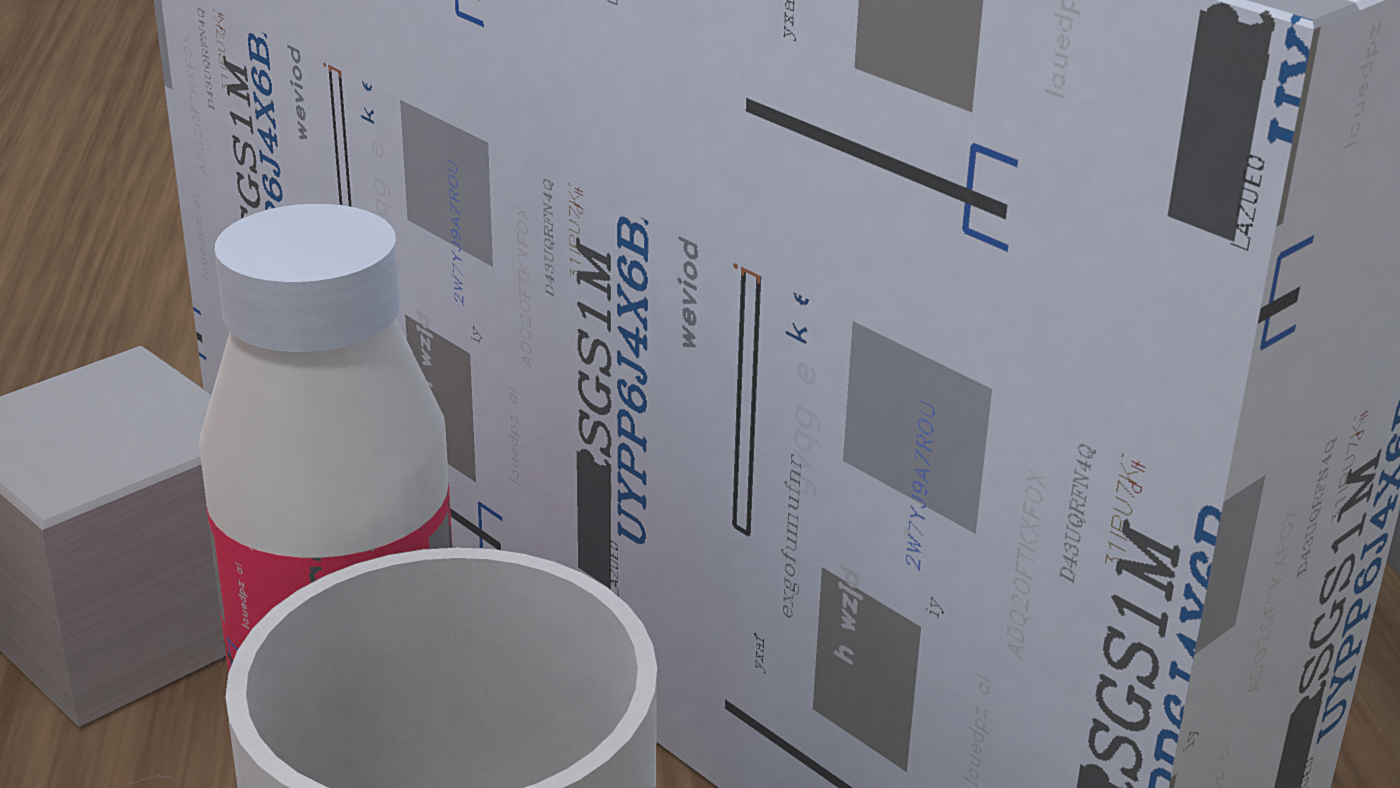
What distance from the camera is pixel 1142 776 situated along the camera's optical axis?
0.297 meters

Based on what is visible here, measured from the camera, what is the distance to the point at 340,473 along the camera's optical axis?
0.324 metres

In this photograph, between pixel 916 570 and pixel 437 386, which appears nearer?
pixel 916 570

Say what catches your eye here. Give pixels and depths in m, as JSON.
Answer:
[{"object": "cube", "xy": [106, 534], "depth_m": 0.386}]

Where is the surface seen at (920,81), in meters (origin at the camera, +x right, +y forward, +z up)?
(0.032, 0.282, 0.046)

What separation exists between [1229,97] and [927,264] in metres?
0.062

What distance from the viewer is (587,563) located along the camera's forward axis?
1.298ft

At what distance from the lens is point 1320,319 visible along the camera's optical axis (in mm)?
266

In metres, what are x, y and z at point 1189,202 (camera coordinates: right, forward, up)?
(0.065, 0.254, 0.025)

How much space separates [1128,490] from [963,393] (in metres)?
0.032

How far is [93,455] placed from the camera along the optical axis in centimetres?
39.6

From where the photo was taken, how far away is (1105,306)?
10.67 inches

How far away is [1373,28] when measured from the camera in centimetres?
24.3

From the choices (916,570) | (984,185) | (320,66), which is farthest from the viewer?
(320,66)

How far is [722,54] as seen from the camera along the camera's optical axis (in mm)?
312

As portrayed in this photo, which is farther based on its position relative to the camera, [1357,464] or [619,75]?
[619,75]

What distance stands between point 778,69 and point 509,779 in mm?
138

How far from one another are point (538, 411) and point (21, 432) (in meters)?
0.111
